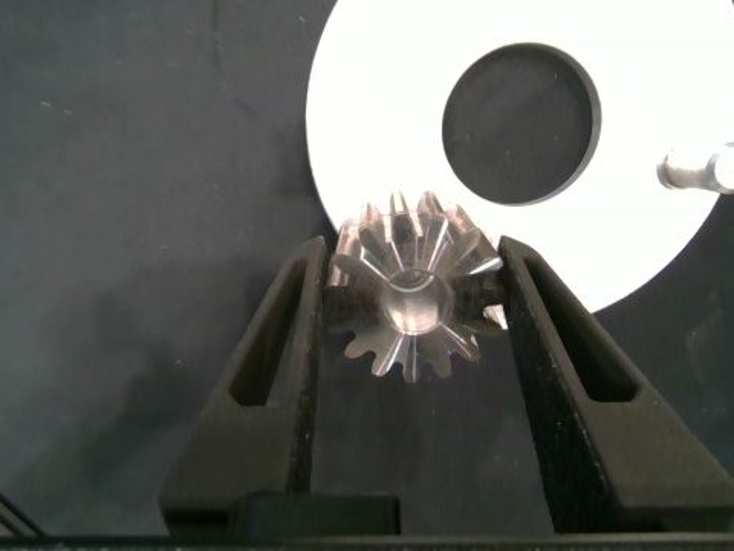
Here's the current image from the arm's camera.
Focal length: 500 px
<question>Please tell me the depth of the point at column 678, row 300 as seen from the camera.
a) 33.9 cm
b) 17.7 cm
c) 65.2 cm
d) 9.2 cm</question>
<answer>b)</answer>
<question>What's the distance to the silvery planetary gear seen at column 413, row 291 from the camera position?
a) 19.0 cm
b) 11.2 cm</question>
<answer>b)</answer>
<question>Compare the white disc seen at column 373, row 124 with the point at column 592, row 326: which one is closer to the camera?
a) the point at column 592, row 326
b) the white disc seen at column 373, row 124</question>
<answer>a)</answer>
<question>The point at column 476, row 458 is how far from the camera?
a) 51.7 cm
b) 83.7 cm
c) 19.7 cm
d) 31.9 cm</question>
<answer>c)</answer>
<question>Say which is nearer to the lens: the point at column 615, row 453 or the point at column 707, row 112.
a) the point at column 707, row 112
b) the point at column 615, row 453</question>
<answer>b)</answer>
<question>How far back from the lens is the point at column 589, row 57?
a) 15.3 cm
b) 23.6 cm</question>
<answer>a)</answer>
